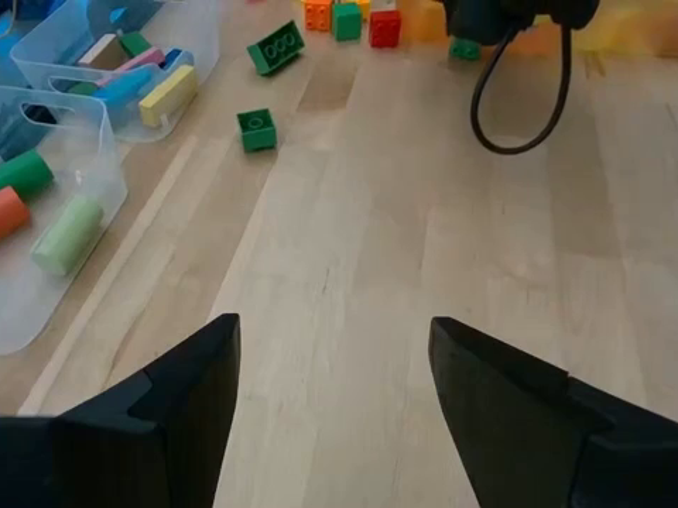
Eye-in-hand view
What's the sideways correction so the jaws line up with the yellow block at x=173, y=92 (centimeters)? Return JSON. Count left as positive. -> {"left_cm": 12.0}
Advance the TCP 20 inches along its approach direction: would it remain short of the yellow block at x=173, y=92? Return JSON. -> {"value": false}
